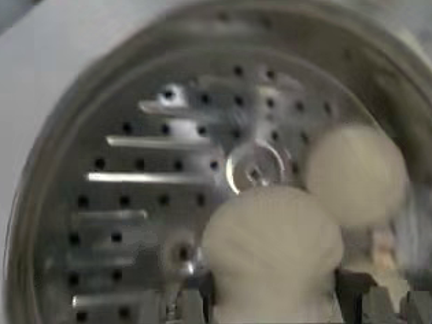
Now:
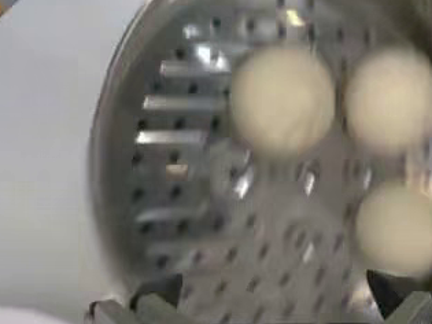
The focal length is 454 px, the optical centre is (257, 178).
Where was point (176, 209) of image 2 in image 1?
[116, 295]
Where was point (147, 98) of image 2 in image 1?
[89, 174]
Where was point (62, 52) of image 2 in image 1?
[13, 115]
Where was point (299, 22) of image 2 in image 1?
[258, 95]
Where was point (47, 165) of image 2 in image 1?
out of view
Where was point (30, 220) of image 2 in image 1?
out of view
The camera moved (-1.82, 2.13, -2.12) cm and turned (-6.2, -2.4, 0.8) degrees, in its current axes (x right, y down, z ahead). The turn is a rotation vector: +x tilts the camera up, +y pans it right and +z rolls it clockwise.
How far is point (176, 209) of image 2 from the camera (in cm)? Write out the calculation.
Match in image 1: (116, 295)
Lens distortion: small
Corrected for the turn = (116, 295) rotated by (6.2, 2.4, -0.8) degrees = (141, 245)
Disparity in y = 245 - 209 = 36 px
Pixels from centre = 245 - 178 = 67 px
Depth = (focal length * move down - pixels from centre * move ahead) / disparity = (454 * 2.13 - 67 * (-2.12)) / 36 = (967.02 - (-142.04)) / 36 = 1109.06 / 36 = 30.8 cm
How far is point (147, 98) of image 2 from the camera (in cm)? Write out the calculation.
Match in image 1: (89, 174)
Lens distortion: small
Corrected for the turn = (89, 174) rotated by (6.2, 2.4, -0.8) degrees = (109, 127)
Disparity in x = 109 - 147 = -38 px
Pixels from centre = 109 - 257 = -148 px
Depth = (focal length * move right - pixels from centre * move ahead) / disparity = (454 * (-1.82) - (-148) * (-2.12)) / (-38) = (-826.28 - 313.76) / (-38) = -1140.04 / (-38) = 30.0 cm
